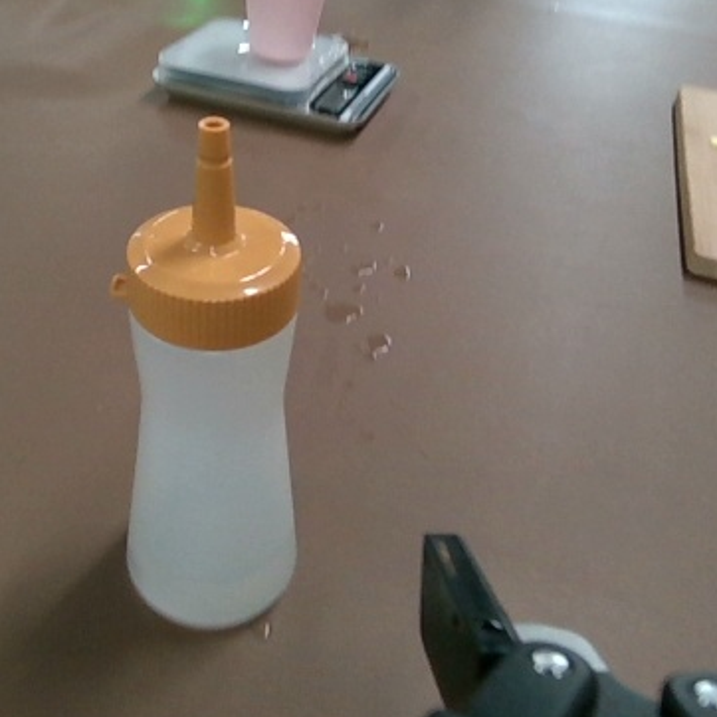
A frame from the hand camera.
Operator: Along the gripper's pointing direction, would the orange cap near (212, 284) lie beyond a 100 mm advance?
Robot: nope
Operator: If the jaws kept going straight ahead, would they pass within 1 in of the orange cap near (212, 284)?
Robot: nope
